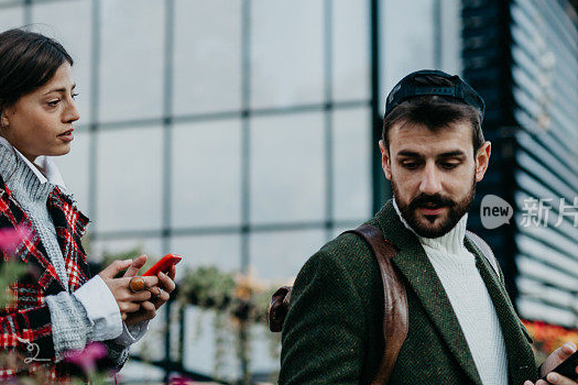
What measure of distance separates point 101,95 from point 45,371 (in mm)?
10573

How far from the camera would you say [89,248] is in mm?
6900

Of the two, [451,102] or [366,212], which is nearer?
[451,102]

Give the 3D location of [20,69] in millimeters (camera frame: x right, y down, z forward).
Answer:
(-602, -275, 1910)

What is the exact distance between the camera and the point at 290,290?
6.89ft

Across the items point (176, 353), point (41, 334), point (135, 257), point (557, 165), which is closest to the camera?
point (41, 334)

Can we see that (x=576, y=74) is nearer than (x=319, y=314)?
No

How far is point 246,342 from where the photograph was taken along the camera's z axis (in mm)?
6672

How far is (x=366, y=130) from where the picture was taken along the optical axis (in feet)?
35.5

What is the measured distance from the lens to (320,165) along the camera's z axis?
1088 centimetres

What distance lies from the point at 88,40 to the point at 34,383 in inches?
462

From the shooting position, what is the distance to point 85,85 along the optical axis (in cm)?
1202

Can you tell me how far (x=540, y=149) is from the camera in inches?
363

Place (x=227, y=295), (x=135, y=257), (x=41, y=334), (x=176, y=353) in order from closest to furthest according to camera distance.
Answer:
(x=41, y=334) → (x=135, y=257) → (x=227, y=295) → (x=176, y=353)

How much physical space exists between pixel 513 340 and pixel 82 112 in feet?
34.7

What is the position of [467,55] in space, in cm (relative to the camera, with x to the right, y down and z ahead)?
(185, -142, 886)

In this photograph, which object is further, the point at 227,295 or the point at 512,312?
the point at 227,295

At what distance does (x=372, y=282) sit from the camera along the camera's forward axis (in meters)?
1.82

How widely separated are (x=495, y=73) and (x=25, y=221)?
7252 millimetres

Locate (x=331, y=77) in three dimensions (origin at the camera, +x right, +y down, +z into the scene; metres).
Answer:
(0.56, -1.50, 11.11)

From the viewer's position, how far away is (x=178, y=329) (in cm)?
655

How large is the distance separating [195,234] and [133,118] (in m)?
1.88

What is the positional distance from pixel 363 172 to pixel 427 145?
897cm
